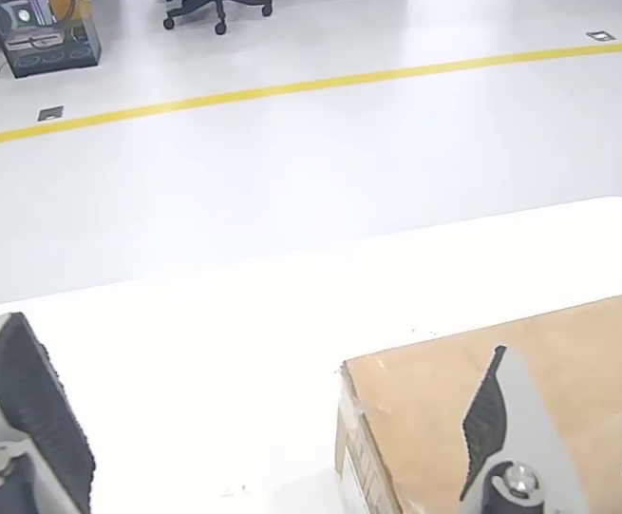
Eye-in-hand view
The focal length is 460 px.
Q1. How far away does the point at (8, 160) sit from the point where this was shot (centimetres)? A rough figure will do. Write numbers in words.
A1. One hundred eighty-one centimetres.

Q2. The point at (327, 124) is how far from the camera (centimetres)? A rough figure will do. Write numbers in words.
A2. One hundred ninety-seven centimetres.

Q3. How far is the point at (329, 109) from me, looking through this camera (centimetres)? A rough figure will do. Write numbers in words.
A3. Two hundred five centimetres.

Q4. Is the point at (108, 23) at a shallower depth than the point at (63, 75)?
A4. No.

